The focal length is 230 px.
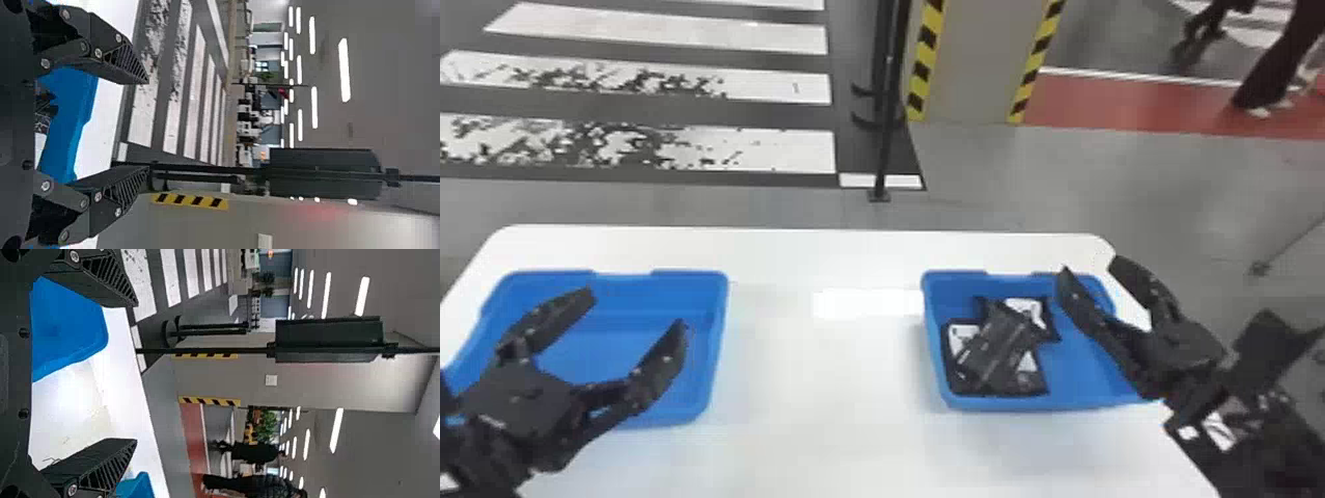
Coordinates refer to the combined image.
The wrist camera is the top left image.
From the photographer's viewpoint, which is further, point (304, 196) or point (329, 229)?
point (329, 229)

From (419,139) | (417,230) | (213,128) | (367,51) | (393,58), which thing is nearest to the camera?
(417,230)

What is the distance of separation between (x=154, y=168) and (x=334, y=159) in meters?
1.250

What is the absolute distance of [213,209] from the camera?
220.0 cm

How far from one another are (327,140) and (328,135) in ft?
0.439

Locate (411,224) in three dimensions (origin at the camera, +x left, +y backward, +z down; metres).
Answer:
(-1.609, -1.916, 0.868)

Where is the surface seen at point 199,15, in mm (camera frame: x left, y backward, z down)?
(410, -3877, -1875)

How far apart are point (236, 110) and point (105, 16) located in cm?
729.3

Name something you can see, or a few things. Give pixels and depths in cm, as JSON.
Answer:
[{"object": "blue bin", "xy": [66, 124], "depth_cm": 34.3}]

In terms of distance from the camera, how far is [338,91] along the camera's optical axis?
4.774 metres

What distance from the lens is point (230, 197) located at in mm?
2371

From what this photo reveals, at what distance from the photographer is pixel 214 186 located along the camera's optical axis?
18.326 ft

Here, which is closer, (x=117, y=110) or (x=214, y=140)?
(x=117, y=110)

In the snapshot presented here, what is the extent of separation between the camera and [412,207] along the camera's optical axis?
2365 millimetres

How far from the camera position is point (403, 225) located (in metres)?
1.925

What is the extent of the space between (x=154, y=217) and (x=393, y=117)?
3011 mm

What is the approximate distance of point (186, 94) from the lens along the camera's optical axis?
330.4 centimetres

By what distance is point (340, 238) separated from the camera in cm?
198.5
